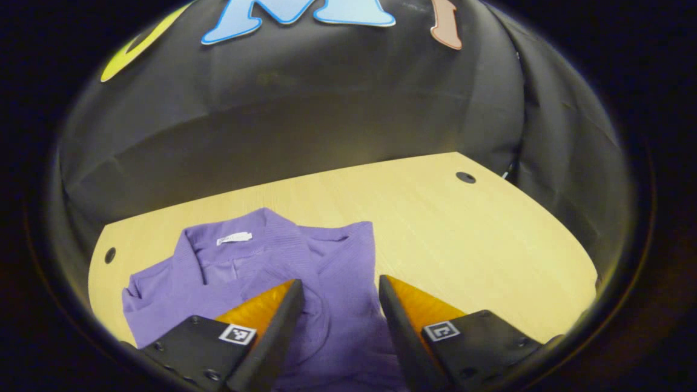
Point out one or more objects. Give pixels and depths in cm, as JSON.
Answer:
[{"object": "pale wooden table", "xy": [484, 251], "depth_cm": 22.1}, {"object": "purple garment", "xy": [266, 269], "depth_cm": 19.2}]

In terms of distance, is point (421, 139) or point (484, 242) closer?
point (484, 242)

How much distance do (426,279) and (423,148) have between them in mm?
402

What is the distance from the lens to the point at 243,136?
1.036 ft

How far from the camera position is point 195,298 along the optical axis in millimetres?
135

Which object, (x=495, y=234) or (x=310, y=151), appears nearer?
(x=495, y=234)

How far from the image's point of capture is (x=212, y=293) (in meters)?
0.150

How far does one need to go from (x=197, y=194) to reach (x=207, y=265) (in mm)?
237

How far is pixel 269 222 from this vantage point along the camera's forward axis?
24.4cm

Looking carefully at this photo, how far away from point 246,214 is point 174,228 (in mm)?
162

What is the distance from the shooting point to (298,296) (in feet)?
0.420

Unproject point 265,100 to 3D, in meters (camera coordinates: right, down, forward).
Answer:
(-0.148, -0.200, 0.290)

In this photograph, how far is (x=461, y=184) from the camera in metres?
0.370

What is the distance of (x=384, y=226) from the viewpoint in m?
0.272

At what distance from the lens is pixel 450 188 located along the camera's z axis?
1.178ft

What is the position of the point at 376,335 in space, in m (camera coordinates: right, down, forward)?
(0.027, 0.140, 0.128)

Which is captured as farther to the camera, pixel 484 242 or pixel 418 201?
pixel 418 201

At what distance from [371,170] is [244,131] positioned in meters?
0.274
